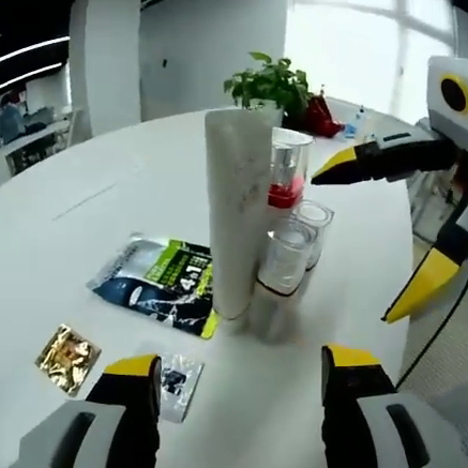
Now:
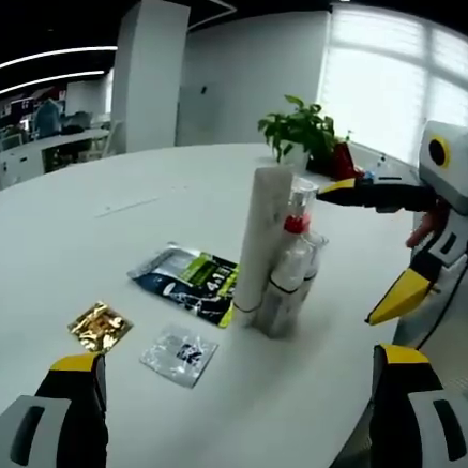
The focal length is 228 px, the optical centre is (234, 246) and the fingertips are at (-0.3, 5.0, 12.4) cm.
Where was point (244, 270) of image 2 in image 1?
[220, 268]
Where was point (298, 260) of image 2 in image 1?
[295, 252]
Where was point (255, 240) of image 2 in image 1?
[229, 228]
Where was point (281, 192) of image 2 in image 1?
[257, 150]
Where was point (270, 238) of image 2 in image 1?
[250, 222]
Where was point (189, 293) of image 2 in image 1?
[160, 298]
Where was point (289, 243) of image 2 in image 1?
[279, 227]
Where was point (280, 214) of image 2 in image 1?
[259, 185]
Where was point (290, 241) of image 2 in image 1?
[280, 224]
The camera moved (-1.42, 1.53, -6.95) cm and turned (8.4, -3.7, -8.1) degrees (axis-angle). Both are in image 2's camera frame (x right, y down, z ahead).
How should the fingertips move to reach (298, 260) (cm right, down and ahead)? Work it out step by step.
Same point in image 1: (295, 252)
Lens distortion: small
Corrected for the turn = (295, 252) rotated by (-8.4, 3.7, 8.1) degrees = (308, 296)
Parallax in y = 296 - 260 = 36 px
Pixels from centre = 296 - 246 = 50 px
Depth = (focal length * move down - pixels from centre * move ahead) / parallax = (228 * 1.53 - 50 * (-6.95)) / 36 = (348.84 - (-347.5)) / 36 = 696.34 / 36 = 19.3 cm
Right of the camera: about 5.6 cm
Down from the camera: about 1.3 cm
From the fingertips = (right, down, depth) - fingertips = (5.6, 1.3, 19.3) - (-0.3, 5.0, 12.4) = (5.9, -3.7, 6.9) cm
Would the fingertips close on that exact spot? no
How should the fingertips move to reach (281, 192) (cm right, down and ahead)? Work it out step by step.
Same point in image 1: (257, 150)
Lens distortion: small
Corrected for the turn = (257, 150) rotated by (-8.4, 3.7, 8.1) degrees = (281, 191)
Parallax in y = 191 - 192 = -1 px, too small to triangulate
Depth: about 18.7 cm
Right of the camera: about 3.9 cm
Down from the camera: about -4.6 cm
From the fingertips = (right, down, depth) - fingertips = (3.9, -4.6, 18.7) - (-0.3, 5.0, 12.4) = (4.2, -9.6, 6.3) cm
Would the fingertips close on that exact spot? no
